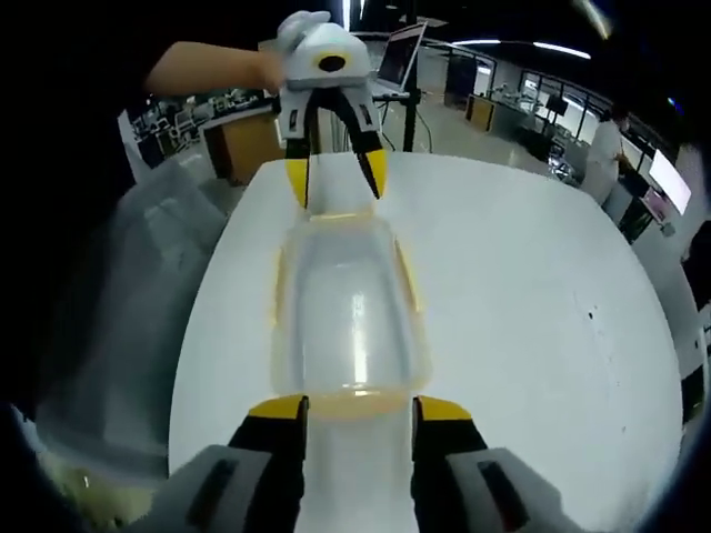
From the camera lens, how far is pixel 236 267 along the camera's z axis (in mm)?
295

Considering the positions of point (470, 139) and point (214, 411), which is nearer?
point (214, 411)

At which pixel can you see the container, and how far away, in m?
[347, 311], 0.252 m

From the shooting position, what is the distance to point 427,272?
283 mm

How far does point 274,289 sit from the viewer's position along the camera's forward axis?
271mm

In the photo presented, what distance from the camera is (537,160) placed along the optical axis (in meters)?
2.853

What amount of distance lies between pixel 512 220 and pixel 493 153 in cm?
340.6

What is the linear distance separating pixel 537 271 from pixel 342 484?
37.9 cm

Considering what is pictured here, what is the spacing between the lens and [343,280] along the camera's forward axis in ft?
0.910

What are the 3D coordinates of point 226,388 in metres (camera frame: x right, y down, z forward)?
(-0.134, 0.106, 0.197)

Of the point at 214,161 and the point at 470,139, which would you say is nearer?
the point at 214,161

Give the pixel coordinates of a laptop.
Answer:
(400, 67)

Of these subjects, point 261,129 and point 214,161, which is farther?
point 214,161

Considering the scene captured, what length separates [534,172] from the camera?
7.962 feet

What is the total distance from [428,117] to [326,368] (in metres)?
5.156

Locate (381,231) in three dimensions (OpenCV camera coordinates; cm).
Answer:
(3.6, -7.7, 32.9)

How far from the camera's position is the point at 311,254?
0.303 m

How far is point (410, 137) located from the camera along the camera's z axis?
0.718 metres

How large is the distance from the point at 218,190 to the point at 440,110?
5.808m
